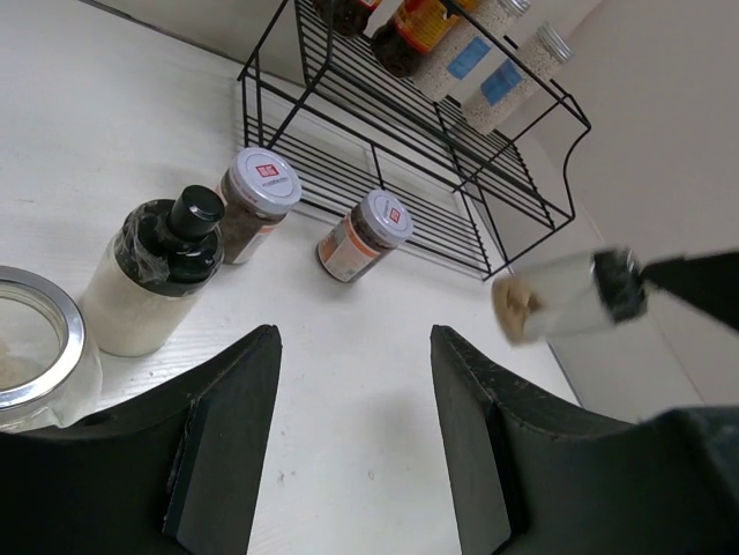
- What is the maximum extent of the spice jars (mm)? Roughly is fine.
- around 110mm
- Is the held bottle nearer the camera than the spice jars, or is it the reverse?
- The held bottle is nearer.
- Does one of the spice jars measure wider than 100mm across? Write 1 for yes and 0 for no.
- 0
